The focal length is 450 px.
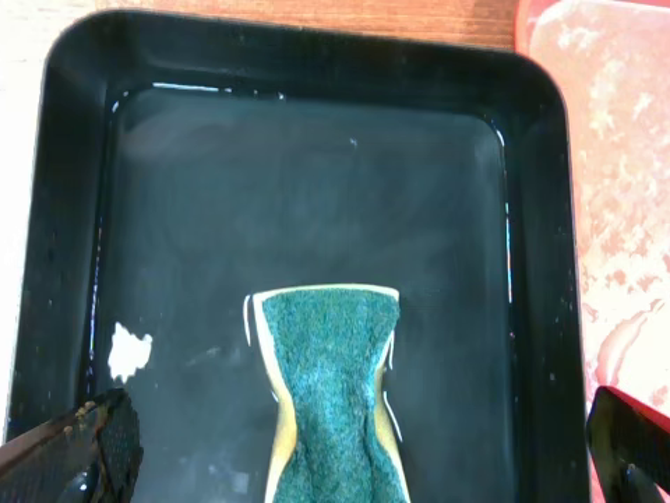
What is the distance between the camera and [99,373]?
0.175 meters

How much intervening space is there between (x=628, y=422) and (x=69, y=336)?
0.553 ft

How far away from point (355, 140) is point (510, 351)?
11.5cm

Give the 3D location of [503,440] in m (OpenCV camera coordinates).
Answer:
(0.072, 0.081, 0.188)

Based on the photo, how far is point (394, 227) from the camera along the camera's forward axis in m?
0.196

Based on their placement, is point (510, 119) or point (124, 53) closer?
point (124, 53)

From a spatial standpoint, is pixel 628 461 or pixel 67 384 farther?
pixel 67 384

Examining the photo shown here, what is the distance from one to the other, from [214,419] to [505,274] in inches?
5.37

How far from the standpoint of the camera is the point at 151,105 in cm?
19.2

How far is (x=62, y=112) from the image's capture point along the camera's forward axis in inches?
6.20

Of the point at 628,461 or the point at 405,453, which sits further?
the point at 405,453

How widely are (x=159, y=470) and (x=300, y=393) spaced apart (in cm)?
6.5

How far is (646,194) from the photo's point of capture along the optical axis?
0.214 meters

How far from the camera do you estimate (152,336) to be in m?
0.180

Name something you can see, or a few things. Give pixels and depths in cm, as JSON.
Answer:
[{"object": "black tray", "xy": [307, 168], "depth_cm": 19.6}, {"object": "green sponge", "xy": [331, 391], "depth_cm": 15.6}]

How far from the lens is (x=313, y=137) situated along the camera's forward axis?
19.8cm

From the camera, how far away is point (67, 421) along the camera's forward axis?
0.261 feet

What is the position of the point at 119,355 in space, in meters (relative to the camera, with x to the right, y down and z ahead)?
(-0.082, 0.040, 0.177)
